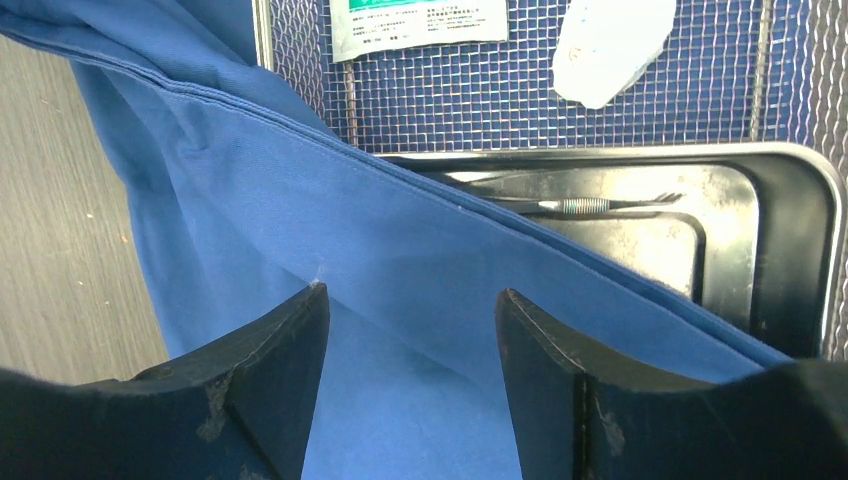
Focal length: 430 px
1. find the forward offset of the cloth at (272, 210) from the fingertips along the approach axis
roughly 5.8 centimeters
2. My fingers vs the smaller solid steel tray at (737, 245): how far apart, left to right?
right 17.3 centimeters
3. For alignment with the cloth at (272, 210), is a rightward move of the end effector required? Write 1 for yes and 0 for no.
0
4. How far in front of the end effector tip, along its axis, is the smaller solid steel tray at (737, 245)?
roughly 6.3 centimeters
